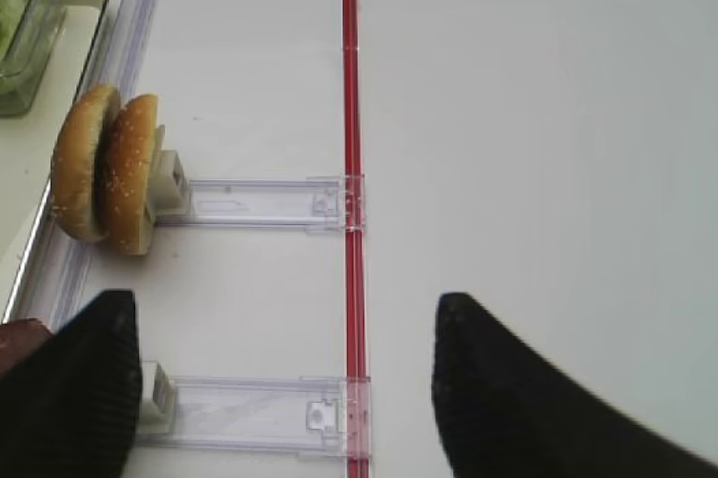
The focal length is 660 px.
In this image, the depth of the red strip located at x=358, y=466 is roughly 322 millimetres.
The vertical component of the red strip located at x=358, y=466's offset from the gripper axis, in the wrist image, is 182 millimetres down.
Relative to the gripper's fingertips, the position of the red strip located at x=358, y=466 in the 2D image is lower.
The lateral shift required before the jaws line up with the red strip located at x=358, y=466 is 35 millimetres to the right.
